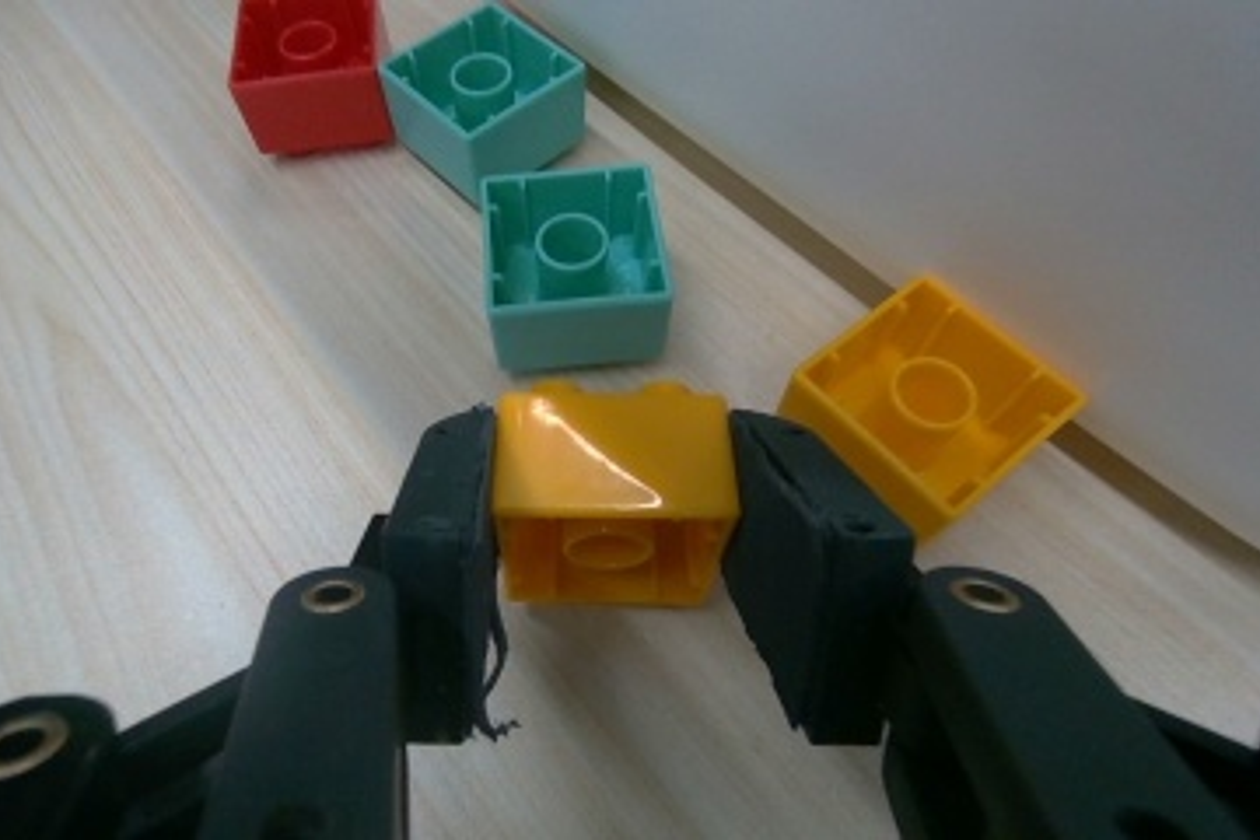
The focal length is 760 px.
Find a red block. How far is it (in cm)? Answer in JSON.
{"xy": [313, 64], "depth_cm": 16.6}
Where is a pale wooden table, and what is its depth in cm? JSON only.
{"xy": [68, 435], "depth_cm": 14.6}
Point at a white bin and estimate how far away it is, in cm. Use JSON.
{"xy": [1030, 194], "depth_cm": 10.6}
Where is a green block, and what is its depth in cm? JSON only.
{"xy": [579, 264], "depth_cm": 13.3}
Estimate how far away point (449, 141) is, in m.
0.153
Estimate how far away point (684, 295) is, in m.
0.154
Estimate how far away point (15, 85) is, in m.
0.197
